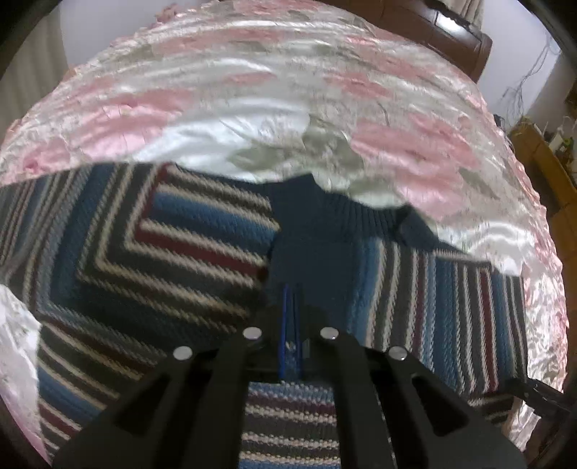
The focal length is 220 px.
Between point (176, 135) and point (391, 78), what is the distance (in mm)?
585

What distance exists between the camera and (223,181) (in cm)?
20.2

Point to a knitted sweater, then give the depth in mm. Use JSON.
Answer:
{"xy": [188, 245], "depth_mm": 166}

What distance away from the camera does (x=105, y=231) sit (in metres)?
0.146

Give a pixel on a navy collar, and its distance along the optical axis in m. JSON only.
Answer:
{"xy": [324, 220], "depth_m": 0.208}

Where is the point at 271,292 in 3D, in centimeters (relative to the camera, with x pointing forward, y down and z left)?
(16.5, 4.1, 1.4)

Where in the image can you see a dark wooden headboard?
(432, 28)

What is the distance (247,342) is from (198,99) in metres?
0.327

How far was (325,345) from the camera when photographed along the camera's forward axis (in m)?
0.070

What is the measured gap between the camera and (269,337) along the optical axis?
76 mm

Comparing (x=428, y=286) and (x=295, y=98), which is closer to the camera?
(x=428, y=286)

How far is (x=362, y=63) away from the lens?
0.465 metres

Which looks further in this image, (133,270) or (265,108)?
(265,108)

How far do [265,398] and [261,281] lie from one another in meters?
0.091

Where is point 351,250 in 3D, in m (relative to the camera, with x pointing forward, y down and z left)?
(0.198, 0.011, -0.056)

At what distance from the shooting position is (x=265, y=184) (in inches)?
8.38

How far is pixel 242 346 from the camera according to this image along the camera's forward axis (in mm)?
69

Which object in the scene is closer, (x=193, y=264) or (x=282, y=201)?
(x=193, y=264)

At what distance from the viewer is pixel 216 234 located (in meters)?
0.177

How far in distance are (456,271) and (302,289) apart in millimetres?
186
